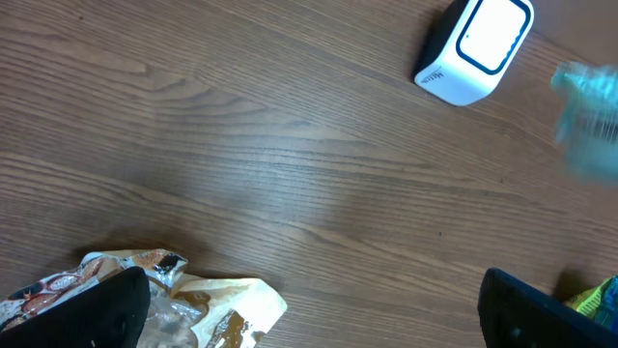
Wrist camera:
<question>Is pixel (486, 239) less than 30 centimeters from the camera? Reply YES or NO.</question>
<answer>NO.</answer>
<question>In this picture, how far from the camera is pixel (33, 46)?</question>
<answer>Roughly 30.0 centimeters.</answer>
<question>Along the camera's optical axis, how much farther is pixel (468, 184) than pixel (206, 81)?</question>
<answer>Roughly 10.2 centimeters.</answer>
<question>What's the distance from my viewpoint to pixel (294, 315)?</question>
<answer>Roughly 37.1 centimeters.</answer>
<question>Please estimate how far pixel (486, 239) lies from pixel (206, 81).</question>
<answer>Roughly 43.6 centimeters.</answer>
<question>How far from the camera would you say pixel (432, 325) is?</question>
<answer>Roughly 42.7 centimeters.</answer>
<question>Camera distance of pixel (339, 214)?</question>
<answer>Roughly 39.0 centimeters.</answer>
